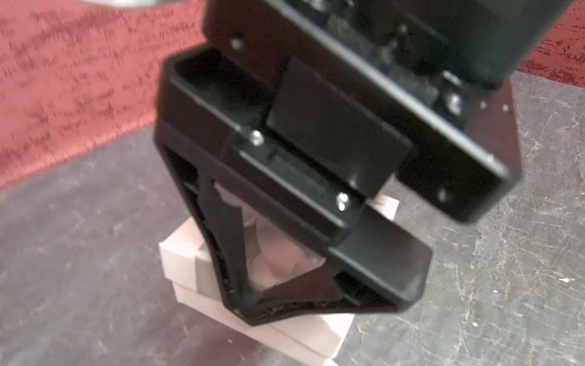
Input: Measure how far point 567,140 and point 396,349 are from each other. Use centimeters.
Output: That's roughly 36.4 cm.
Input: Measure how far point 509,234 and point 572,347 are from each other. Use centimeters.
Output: That's roughly 11.2 cm.
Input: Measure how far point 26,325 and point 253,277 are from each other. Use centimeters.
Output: That's roughly 27.3 cm.
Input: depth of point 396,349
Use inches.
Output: 9.7 in, roughly.
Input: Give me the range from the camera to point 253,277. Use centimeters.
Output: The camera is 12.8 cm from point 253,277.
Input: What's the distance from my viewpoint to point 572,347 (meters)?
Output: About 0.232 m.
